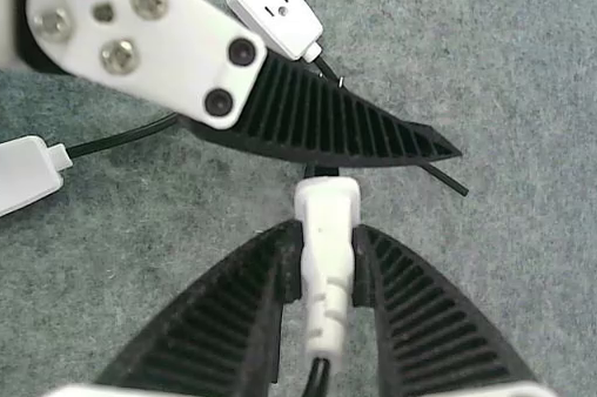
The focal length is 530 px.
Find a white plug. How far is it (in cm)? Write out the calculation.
Location: (329, 277)
Endpoints: (327, 176), (327, 358)
Span in the image = 358 - 176 = 182 px
Physical span: about 4.3 cm
Depth = focal length * physical span / span in the image = 530 * 4.3 / 182 = 12.5 cm
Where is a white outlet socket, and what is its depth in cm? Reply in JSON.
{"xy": [275, 9], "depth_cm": 29.0}
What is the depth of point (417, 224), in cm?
34.2
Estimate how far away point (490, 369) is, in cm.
8.3
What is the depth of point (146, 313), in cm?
27.1
